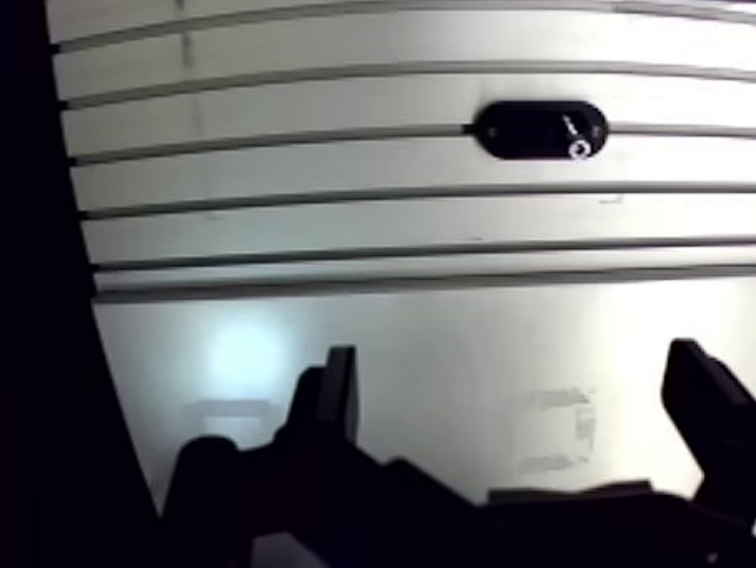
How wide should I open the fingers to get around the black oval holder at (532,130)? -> 4.6 cm
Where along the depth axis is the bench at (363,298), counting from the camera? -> 53.5 cm
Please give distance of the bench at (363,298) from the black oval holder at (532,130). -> 19.5 cm
